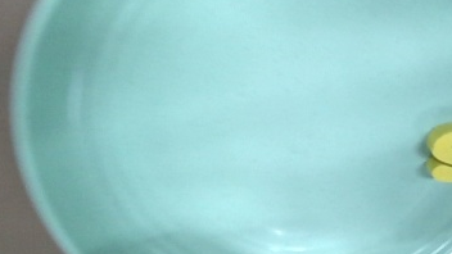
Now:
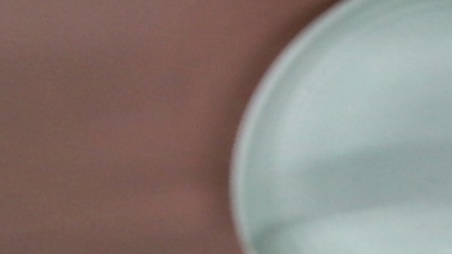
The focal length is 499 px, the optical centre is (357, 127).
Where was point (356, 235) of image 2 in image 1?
[210, 216]
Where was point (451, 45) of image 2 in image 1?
out of view
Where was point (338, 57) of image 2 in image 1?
out of view
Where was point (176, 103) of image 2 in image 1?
out of view
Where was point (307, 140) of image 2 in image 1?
[128, 102]
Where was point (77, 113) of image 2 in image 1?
out of view
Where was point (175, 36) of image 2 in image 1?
out of view
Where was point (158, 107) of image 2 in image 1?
out of view
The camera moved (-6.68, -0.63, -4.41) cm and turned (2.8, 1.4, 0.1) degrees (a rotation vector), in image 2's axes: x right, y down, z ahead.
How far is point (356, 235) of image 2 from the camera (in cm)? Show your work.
Match in image 1: (210, 216)
Lens distortion: small
Without the rotation = (210, 216) rotated by (-2.8, -1.4, -0.1) degrees = (195, 242)
Disparity in x = 195 − 356 = -161 px
Pixels from centre = 195 − 357 = -162 px
Depth = (focal length × move right − pixels from centre × move ahead) ÷ disparity = (499 × (-6.68) − (-162) × (-4.41)) ÷ (-161) = (-3333.32 − 714.42) ÷ (-161) = -4047.74 ÷ (-161) = 25.1 cm
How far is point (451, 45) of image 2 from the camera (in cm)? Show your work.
Match in image 1: out of view, so can't triangulate
Depth ≈ 21.8 cm
